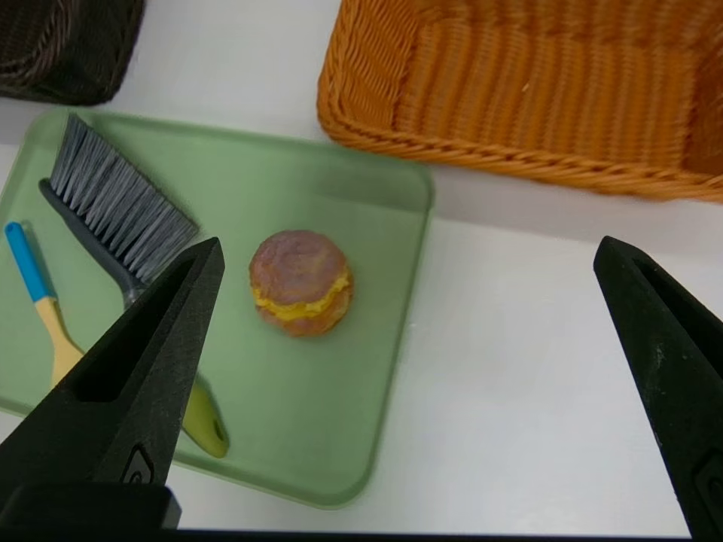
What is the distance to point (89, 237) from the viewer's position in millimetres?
376

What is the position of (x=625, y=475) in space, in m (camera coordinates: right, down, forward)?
(0.173, 0.134, 0.316)

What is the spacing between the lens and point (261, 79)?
0.446 m

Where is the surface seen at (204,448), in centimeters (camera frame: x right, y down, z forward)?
(-11.0, 12.5, 34.3)

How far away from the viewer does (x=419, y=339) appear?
0.361 metres

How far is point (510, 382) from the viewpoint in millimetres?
343

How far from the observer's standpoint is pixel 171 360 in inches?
3.45

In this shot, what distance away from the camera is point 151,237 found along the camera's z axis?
379mm

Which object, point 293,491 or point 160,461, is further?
point 293,491

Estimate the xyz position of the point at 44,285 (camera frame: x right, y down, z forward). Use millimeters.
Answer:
(-264, 12, 406)

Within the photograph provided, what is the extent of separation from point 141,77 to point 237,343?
0.922 ft

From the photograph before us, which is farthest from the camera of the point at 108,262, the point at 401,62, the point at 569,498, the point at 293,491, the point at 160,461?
the point at 401,62

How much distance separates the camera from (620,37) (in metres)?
0.381

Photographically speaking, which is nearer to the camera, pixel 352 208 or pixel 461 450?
pixel 461 450

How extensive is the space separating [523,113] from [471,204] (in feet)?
0.277

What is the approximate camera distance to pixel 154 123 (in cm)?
44.1

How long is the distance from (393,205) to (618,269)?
291mm

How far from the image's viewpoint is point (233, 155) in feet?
1.397

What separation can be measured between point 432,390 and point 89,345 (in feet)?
0.914

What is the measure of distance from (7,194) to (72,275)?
11.0cm

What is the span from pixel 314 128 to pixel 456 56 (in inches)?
5.25

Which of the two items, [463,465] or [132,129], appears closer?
[463,465]

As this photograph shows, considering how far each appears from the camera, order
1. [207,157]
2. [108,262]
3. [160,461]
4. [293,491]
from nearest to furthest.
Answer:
[160,461], [293,491], [108,262], [207,157]
